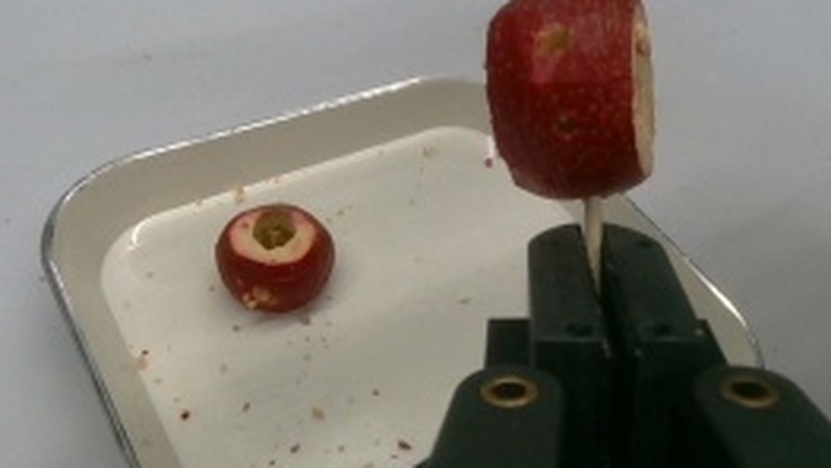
Operator: Suppose someone pokes the red fruit chunk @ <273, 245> so it slides left in the picture; does it go away from the centre or toward the centre of the frame?
Robot: Away from the centre.
Operator: Which direction, right or left, would you tug the white metal tray @ <254, 400> to get it farther from the middle of the image?
Robot: Left.
Operator: If the camera pans steadily, which direction, right or left, makes the red fruit chunk drop out of view soonest?
Robot: Right.
